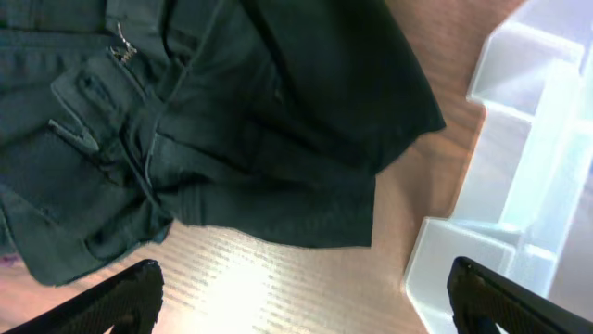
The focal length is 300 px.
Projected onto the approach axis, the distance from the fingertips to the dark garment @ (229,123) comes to 97 millimeters.
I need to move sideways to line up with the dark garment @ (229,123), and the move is 40 millimeters left.
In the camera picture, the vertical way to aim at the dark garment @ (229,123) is up.
